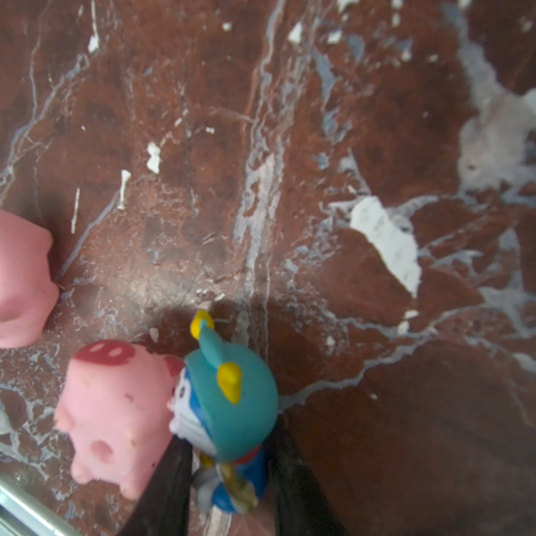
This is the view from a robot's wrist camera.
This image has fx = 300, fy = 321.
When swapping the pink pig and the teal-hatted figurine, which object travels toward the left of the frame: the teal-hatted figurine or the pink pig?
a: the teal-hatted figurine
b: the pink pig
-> a
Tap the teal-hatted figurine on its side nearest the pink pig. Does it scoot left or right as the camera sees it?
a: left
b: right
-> b
